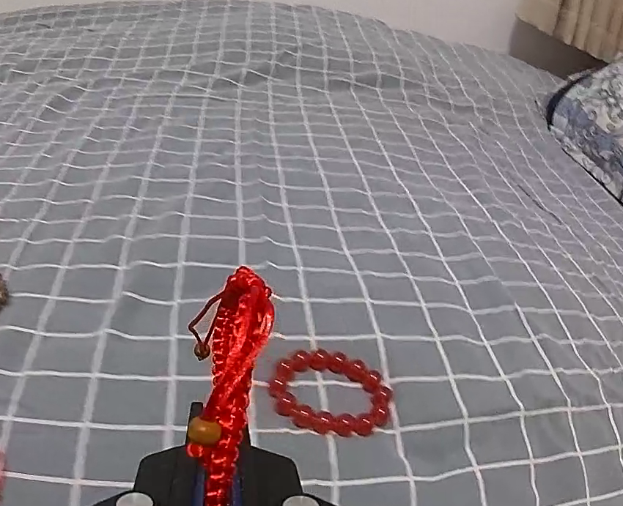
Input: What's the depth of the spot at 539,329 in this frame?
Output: ~0.367 meters
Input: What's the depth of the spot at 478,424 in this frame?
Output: ~0.285 meters
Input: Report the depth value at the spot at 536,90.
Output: ~0.925 meters
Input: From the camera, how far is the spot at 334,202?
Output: ~0.487 meters
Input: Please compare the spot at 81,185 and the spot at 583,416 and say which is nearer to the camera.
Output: the spot at 583,416
